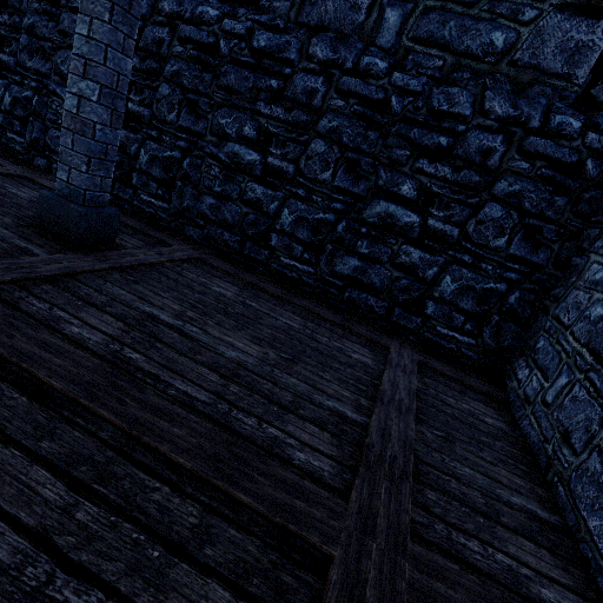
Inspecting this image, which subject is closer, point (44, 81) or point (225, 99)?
point (225, 99)

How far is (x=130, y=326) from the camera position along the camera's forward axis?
2.65 metres

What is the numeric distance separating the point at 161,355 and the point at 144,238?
2.85 metres

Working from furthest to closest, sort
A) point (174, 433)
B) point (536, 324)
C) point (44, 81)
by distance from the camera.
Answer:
point (44, 81) → point (536, 324) → point (174, 433)

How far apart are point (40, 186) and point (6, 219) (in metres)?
2.01

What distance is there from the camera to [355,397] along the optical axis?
2.91 m

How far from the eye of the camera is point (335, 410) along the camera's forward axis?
2620 mm

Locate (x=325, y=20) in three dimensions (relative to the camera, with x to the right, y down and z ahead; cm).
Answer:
(29, -350, 505)

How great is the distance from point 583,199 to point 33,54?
26.9 ft

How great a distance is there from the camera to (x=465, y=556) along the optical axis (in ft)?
5.88

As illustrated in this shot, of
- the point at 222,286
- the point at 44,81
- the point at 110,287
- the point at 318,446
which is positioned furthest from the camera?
the point at 44,81

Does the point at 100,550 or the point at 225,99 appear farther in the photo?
the point at 225,99

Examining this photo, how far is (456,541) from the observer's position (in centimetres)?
187

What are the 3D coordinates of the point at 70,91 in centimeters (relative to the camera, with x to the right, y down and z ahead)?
(-208, -186, 345)

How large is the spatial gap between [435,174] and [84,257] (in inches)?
154

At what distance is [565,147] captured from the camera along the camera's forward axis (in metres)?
4.26

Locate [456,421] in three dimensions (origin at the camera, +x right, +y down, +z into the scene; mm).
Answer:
(1316, 1031, 3198)

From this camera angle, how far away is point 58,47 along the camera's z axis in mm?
5974

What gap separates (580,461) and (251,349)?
2.47 metres

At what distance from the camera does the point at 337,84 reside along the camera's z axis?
15.8 feet

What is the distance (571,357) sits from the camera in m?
3.38

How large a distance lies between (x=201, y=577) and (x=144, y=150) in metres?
5.70

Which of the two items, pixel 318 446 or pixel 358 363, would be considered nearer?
pixel 318 446
